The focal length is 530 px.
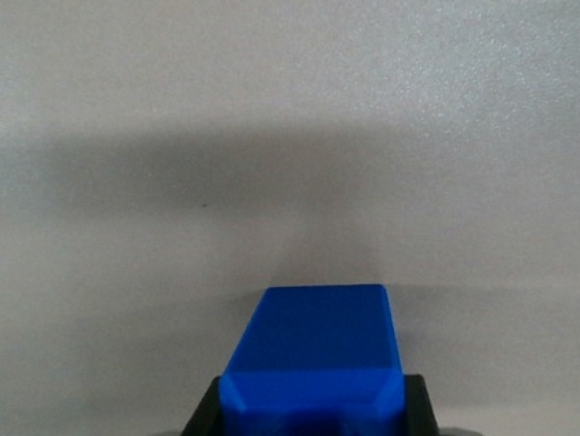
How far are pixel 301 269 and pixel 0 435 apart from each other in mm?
134

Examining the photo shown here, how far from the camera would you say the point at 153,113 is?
0.625ft

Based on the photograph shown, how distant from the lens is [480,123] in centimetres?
17.9

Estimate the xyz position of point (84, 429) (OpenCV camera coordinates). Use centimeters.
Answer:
(-7.8, 8.2, 21.6)

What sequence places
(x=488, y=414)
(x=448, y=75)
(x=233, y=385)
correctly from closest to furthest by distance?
(x=233, y=385) → (x=448, y=75) → (x=488, y=414)

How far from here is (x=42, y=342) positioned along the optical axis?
0.211 metres

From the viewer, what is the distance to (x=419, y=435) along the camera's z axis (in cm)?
11.3

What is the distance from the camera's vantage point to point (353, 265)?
0.633 feet

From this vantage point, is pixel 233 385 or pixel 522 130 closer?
pixel 233 385

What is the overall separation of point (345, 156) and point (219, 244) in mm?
55

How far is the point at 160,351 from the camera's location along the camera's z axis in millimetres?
207

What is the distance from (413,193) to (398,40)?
53 millimetres

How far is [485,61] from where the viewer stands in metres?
0.175

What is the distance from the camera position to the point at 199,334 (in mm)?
204

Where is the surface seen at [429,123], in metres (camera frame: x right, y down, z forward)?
(0.049, -0.033, 0.181)

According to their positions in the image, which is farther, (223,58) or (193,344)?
(193,344)

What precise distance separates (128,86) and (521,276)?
155mm

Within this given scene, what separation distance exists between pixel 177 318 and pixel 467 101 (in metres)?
0.131

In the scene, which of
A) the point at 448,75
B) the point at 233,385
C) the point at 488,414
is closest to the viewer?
the point at 233,385

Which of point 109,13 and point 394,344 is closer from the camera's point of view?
point 394,344

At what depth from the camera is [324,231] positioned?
0.192 meters

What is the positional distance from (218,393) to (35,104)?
0.122m

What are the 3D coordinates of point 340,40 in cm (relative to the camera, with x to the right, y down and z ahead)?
(1.7, -6.0, 17.9)
